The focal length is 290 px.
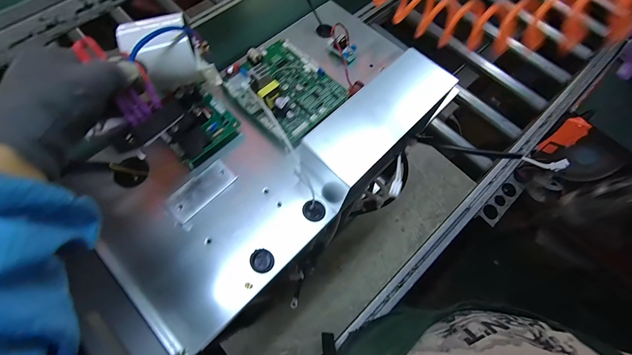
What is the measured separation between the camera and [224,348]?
59.8 cm

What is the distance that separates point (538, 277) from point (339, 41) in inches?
57.84

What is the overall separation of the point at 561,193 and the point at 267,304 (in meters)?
1.140

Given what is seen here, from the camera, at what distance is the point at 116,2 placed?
0.478 metres

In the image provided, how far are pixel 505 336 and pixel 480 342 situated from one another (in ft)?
0.066

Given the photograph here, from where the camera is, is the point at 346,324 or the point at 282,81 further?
the point at 346,324

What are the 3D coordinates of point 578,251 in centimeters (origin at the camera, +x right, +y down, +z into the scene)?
(107.5, 30.3, 118.2)

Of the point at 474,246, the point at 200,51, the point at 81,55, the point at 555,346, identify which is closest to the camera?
the point at 555,346

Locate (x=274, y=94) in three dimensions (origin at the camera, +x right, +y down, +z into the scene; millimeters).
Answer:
(-56, -111, 388)

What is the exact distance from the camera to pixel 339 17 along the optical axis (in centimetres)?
51.8

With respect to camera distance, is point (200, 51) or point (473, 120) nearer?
point (200, 51)

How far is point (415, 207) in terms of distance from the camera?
0.721m

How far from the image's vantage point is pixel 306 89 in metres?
0.420

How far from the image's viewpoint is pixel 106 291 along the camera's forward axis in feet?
0.975

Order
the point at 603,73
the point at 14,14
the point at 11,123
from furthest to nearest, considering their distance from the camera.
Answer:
the point at 603,73
the point at 14,14
the point at 11,123

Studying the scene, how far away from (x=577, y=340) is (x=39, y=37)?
2.446ft

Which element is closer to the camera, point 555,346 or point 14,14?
point 555,346

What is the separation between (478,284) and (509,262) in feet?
0.660

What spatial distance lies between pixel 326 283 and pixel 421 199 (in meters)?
0.315

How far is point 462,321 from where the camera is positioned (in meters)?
0.255

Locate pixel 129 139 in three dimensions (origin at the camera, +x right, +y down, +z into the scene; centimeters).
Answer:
(-16.8, -3.5, 26.1)

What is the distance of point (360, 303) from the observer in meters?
0.641

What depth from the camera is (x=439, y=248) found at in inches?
27.57
